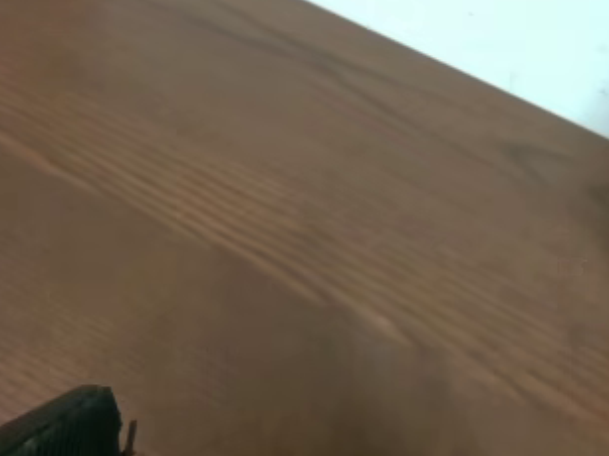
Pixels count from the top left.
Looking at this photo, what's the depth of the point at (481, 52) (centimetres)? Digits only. 63.1
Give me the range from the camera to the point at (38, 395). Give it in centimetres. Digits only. 33.8
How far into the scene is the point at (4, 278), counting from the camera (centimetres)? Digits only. 38.2
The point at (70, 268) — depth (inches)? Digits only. 15.5
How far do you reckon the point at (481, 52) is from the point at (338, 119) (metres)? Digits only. 0.194
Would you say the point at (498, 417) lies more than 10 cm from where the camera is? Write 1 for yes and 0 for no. 1
